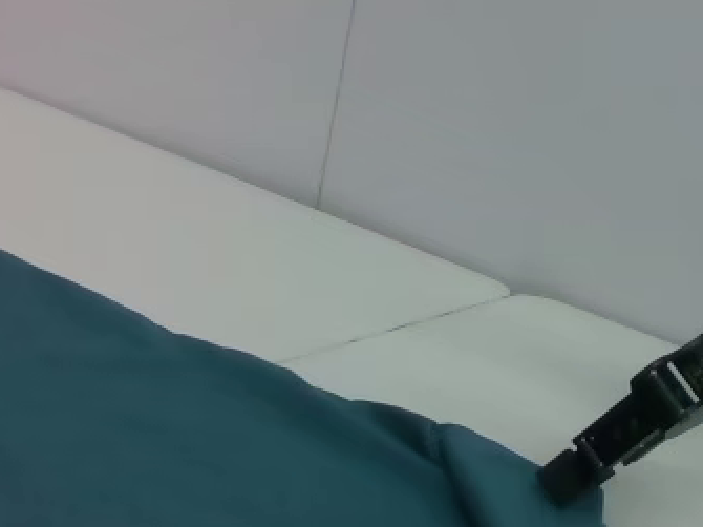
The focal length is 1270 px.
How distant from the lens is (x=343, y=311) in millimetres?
771

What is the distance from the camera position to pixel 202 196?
0.964 metres

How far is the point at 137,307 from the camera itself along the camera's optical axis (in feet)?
2.305

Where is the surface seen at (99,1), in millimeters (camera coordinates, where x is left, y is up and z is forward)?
(206, 216, 1096)

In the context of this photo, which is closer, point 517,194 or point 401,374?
point 401,374

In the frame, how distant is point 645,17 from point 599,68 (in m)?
0.045

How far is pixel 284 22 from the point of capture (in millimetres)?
1000

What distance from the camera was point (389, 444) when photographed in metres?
0.563

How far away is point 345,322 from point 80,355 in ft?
0.619

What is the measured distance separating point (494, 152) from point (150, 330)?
350mm

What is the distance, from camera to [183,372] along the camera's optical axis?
2.010ft

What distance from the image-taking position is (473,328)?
31.25 inches

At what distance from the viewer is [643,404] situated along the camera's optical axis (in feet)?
1.697

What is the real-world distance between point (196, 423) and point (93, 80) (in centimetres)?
61.0

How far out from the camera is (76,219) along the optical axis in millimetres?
836

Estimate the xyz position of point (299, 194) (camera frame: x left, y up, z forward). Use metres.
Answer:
(0.041, 0.054, 1.013)

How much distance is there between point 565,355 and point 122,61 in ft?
1.636

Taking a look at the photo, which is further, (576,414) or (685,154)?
(685,154)

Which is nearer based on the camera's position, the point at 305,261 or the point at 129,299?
the point at 129,299

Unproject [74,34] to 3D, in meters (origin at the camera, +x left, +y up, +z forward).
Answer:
(0.230, 0.191, 1.117)

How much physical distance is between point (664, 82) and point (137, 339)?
1.313ft
